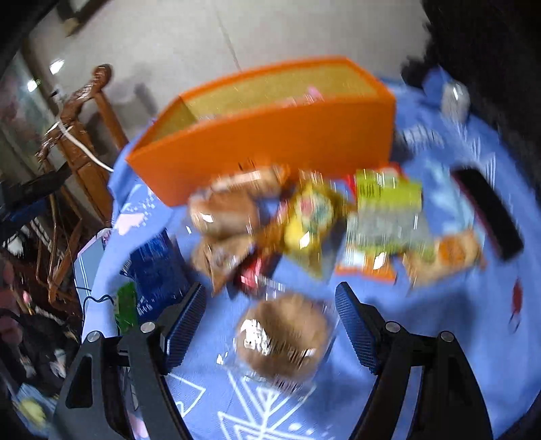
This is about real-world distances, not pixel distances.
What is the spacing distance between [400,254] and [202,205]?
20.9 cm

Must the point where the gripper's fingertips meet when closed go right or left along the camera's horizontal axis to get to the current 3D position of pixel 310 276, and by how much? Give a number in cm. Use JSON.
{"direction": "right", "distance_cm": 3.7}

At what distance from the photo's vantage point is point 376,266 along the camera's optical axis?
173 mm

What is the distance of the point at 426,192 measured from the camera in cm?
20.6

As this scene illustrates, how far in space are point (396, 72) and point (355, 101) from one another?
39.4cm

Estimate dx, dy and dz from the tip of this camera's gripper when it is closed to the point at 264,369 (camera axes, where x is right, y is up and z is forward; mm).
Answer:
(-6, -73, 10)

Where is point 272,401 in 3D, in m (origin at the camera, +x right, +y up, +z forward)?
(0.000, -0.154, 0.142)

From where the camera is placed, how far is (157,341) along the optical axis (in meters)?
0.066

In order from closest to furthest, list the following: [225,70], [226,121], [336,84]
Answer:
[226,121]
[336,84]
[225,70]

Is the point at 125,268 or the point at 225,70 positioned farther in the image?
the point at 225,70

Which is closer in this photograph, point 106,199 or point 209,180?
point 209,180

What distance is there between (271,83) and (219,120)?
0.219 meters

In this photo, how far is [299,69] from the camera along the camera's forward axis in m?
0.292

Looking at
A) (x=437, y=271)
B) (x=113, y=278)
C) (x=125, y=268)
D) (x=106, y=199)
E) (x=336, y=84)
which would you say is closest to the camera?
(x=437, y=271)

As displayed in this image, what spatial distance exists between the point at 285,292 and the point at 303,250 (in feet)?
0.155

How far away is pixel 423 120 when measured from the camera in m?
0.272

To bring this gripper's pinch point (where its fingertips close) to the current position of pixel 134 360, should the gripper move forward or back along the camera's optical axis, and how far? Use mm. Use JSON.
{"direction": "back", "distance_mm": 80}

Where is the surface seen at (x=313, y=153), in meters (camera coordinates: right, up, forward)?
(0.046, 0.085, 0.216)

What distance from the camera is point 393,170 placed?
0.699ft

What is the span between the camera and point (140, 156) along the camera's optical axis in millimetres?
216

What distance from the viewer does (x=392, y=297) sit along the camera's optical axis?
0.165m

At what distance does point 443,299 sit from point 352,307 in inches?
5.67

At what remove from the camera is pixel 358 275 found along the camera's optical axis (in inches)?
7.34

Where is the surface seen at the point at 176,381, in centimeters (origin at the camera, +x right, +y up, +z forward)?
(-10.4, -16.6, 16.6)

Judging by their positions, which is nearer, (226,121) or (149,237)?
(226,121)

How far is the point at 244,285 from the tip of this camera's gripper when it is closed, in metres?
0.080

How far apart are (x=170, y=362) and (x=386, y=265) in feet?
0.595
